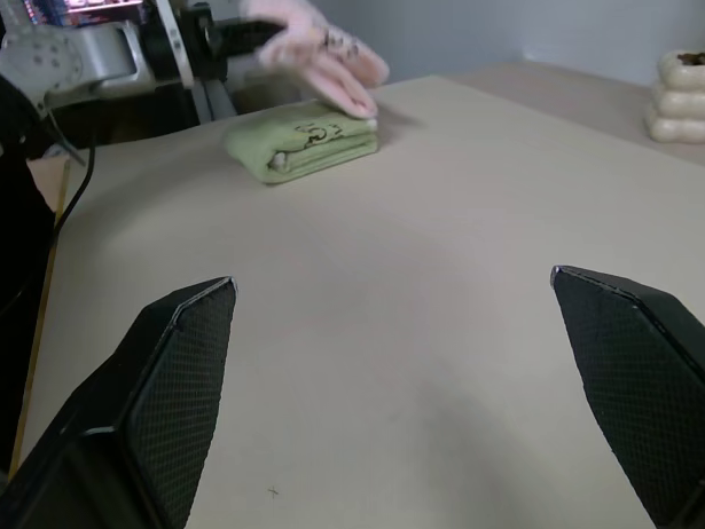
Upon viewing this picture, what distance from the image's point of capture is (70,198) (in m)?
0.498

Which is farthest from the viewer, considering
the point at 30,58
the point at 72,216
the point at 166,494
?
the point at 72,216

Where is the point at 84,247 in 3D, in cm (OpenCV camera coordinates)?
(-24.9, -1.5, 41.6)

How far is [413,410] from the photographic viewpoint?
237 mm

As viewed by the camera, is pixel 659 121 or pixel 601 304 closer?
pixel 601 304

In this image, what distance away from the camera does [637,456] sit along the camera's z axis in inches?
2.83

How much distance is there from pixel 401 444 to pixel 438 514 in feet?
0.121

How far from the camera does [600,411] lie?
83mm

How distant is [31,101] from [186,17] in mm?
153

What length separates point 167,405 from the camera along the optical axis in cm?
6.6

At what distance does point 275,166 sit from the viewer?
1.563ft

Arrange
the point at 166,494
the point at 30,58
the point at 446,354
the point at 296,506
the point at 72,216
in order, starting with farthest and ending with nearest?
1. the point at 72,216
2. the point at 30,58
3. the point at 446,354
4. the point at 296,506
5. the point at 166,494

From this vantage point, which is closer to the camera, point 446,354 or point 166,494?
point 166,494

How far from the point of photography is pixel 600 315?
0.272 ft

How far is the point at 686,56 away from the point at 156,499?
64.0cm

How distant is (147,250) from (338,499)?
29.0 centimetres

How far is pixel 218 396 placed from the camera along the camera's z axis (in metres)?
0.086

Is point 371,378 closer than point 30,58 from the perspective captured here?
Yes

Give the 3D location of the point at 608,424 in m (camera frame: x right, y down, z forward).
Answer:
(0.046, 0.029, 0.080)

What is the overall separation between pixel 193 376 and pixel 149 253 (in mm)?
357

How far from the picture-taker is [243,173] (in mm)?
517

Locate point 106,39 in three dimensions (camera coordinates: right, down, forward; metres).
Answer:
(-0.220, -0.201, 0.397)

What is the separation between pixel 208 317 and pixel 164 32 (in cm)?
42.2
